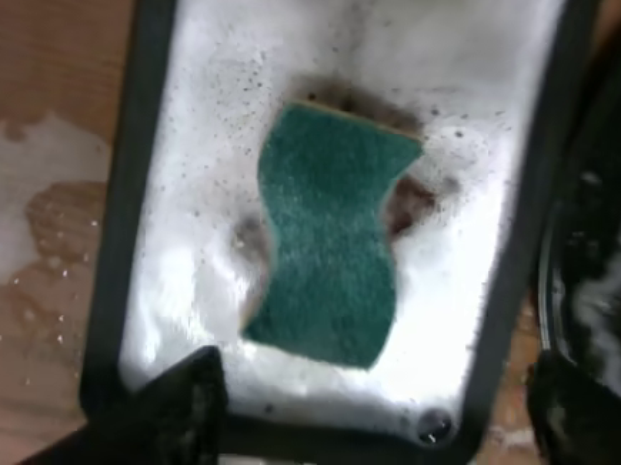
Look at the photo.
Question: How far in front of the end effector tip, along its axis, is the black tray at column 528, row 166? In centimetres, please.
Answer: 15.2 centimetres

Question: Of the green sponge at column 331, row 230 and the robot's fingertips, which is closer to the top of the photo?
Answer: the green sponge at column 331, row 230

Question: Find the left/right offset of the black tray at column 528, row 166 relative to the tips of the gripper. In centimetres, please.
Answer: 7.8 centimetres right

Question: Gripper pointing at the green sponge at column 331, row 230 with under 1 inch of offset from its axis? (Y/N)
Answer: N

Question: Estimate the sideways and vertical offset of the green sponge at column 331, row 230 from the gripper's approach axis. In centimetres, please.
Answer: 2.0 centimetres left; 3.0 centimetres down

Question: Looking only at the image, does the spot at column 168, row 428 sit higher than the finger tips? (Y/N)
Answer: N

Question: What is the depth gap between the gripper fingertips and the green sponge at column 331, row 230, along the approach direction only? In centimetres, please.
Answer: 11.6 centimetres

